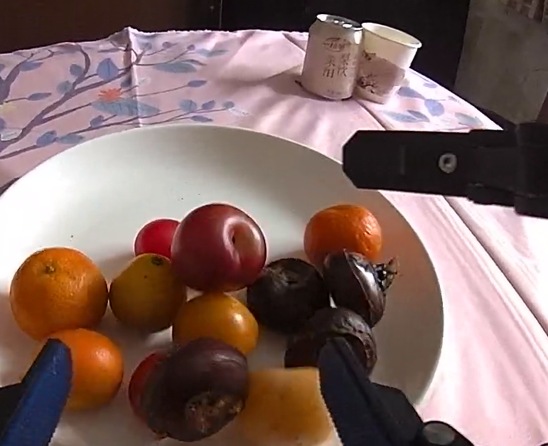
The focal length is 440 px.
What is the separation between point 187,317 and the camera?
179 mm

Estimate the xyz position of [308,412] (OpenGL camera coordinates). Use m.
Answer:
(0.015, -0.070, -0.152)

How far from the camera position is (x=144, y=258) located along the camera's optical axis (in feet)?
0.641

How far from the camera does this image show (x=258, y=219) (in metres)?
0.291

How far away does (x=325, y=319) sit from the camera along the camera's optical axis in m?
0.188

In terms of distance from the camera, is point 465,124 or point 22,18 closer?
point 465,124

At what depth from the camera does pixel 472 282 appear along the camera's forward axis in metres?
0.294

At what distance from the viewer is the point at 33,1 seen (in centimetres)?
87.9

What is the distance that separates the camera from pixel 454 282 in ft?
0.952

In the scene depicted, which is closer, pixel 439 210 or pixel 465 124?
pixel 439 210

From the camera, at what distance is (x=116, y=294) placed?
18.7 cm

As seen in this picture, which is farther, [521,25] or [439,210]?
[521,25]

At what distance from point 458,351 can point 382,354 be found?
0.063 meters

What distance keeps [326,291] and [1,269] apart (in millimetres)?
168

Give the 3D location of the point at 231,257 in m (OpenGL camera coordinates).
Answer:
(-0.018, -0.014, -0.185)

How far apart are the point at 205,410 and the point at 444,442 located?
0.094 meters

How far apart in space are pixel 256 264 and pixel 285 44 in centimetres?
51.1
